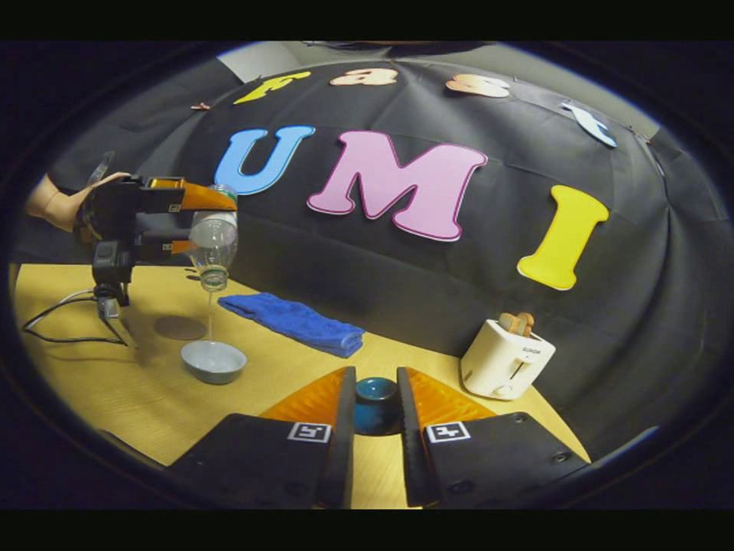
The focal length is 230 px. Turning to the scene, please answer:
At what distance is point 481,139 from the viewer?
16.51 inches

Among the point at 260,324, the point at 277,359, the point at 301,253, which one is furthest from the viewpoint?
the point at 301,253

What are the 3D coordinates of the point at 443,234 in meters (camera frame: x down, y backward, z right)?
(-0.104, -0.480, 0.166)

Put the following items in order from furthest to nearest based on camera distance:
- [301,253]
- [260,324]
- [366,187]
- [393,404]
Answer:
[301,253]
[366,187]
[260,324]
[393,404]

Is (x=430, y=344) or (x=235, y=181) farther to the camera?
(x=235, y=181)

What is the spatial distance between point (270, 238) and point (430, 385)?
1.976 feet

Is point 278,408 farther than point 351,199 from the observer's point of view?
No

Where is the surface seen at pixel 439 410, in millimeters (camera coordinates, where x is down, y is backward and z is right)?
(67, -82, 32)

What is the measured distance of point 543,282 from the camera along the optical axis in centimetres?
42.5

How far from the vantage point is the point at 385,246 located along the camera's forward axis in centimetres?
52.0

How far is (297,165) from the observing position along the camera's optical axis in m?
0.55

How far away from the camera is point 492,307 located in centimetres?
47.4

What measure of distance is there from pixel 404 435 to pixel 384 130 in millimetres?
655

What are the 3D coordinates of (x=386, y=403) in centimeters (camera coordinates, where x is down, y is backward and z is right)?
(7.9, -10.8, 1.0)

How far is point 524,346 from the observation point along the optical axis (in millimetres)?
297

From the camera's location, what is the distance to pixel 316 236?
56.0 cm

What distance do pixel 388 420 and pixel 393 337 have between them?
1.532 feet

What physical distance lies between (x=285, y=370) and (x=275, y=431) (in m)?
0.28

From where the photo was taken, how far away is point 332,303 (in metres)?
0.58

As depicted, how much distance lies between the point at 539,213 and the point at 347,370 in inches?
21.86

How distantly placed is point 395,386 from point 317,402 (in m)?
0.05

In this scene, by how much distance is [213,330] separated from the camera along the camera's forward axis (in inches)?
13.14
